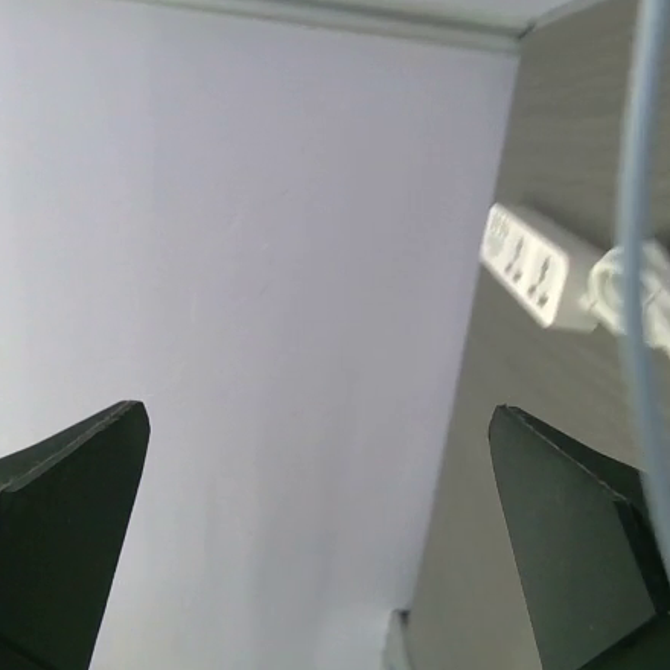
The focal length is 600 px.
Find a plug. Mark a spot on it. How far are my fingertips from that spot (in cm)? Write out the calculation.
Where the fingertips would meet: pixel (317, 406), depth: about 14.9 cm
Plug: pixel (541, 262), depth: about 39.1 cm
Forward = object depth - fingertip depth = 39.1 - 14.9 = 24.2 cm
Right of the fingertips: about 14.3 cm
Down from the fingertips: about -6.5 cm
Total distance = sqrt(forward^2 + right^2 + down^2) = sqrt(24.2^2 + 14.3^2 + (-6.5)^2) = 28.9 cm
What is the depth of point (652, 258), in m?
0.281
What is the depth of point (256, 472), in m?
0.735
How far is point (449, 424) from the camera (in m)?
0.664
